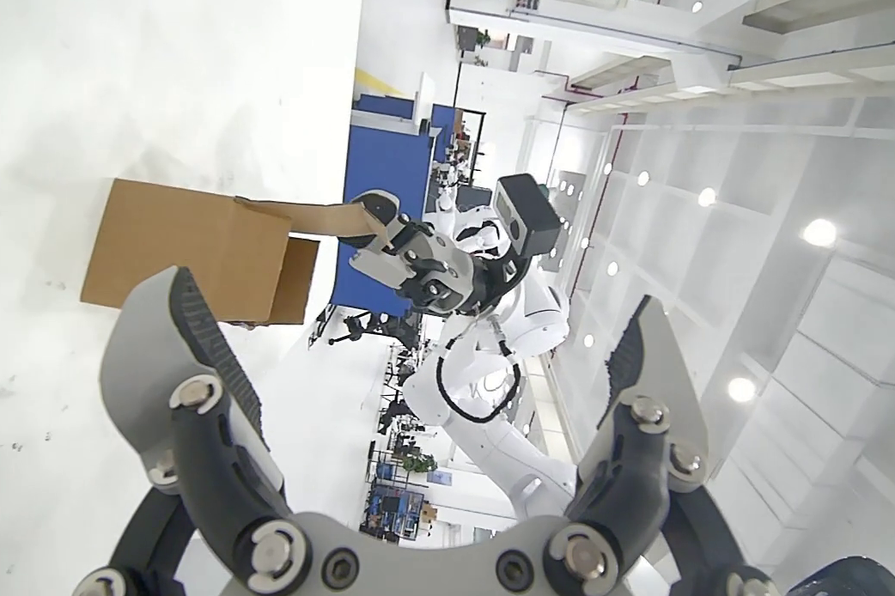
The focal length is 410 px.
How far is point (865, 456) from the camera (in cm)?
331.2
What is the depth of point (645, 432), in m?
0.081
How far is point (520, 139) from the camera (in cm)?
698.7
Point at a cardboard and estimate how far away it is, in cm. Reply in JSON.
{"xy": [252, 271], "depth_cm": 28.5}
